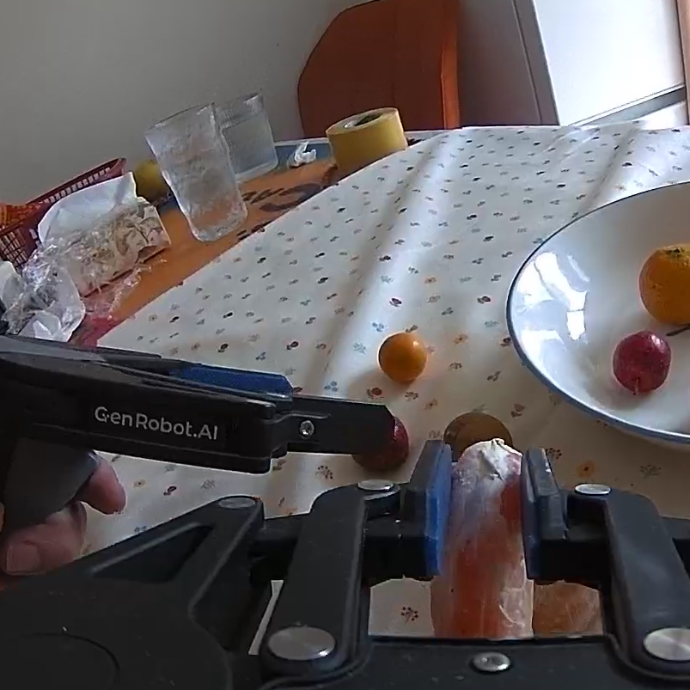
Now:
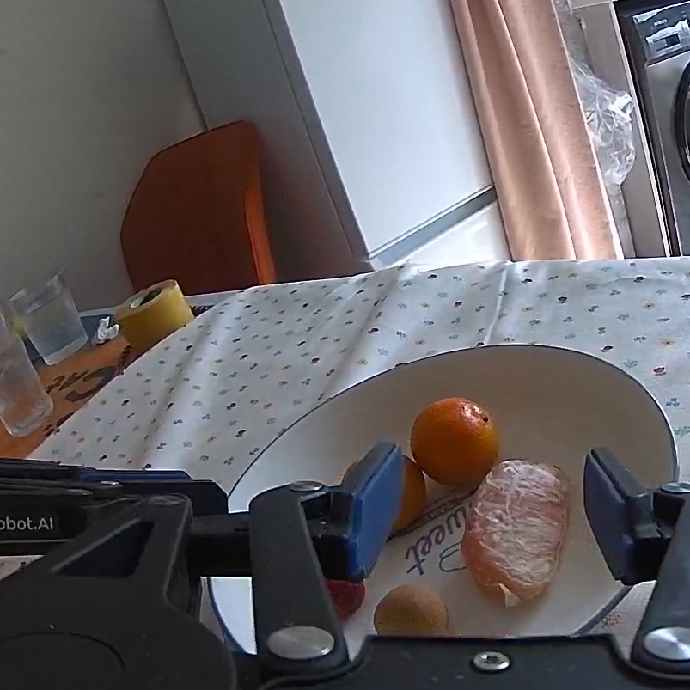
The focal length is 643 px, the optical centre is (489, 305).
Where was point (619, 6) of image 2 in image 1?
out of view
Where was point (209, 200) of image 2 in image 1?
[399, 57]
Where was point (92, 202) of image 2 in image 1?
[272, 49]
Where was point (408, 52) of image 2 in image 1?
out of view
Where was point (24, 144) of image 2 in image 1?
out of view
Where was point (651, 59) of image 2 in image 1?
out of view
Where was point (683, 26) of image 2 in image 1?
out of view
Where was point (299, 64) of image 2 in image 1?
out of view
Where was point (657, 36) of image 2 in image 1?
out of view
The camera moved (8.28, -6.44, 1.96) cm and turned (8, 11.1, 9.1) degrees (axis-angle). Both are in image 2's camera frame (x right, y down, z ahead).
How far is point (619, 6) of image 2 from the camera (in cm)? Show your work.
In image 1: out of view, so can't triangulate
Depth: about 148.2 cm
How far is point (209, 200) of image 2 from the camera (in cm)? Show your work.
In image 1: (399, 57)
Lens distortion: too large to triangulate
Depth: about 119.2 cm
